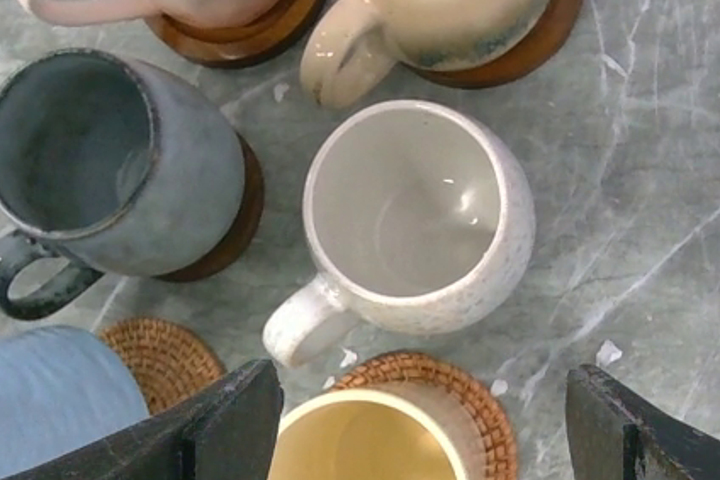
the dark grey cup at (116, 172) left or right of hand	left
lateral correction for the woven coaster at (394, 367)	left
the woven coaster at (394, 367) range from camera (centimeters)	33.2
forward reach from the jaw tips to the dark grey cup at (116, 172) (centimeters)	18.3
